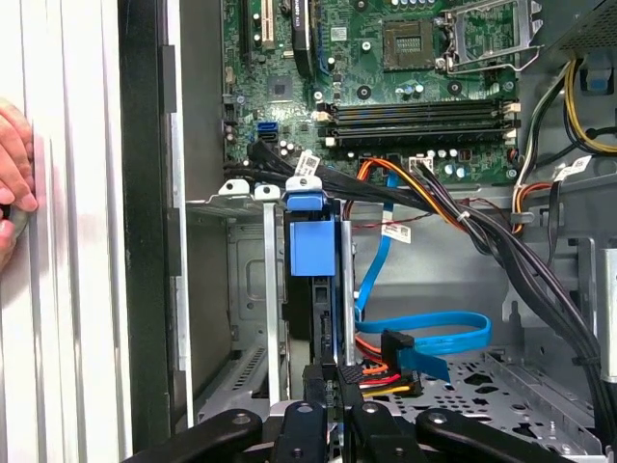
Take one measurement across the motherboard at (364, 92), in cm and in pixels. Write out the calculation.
True span ≈ 24.4 cm
Edges: (225, 92), (516, 92)
Span in the image = 516 − 225 = 291 px
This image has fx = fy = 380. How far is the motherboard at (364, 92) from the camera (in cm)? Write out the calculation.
Depth = focal length × true span ÷ span in the image = 380 × 24.4 ÷ 291 = 31.9 cm
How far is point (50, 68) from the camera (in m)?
0.363
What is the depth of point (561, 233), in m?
0.260
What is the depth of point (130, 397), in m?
0.174
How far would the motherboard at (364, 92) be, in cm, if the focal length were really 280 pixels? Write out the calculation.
Depth = focal length × true span ÷ span in the image = 280 × 24.4 ÷ 291 = 23.5 cm
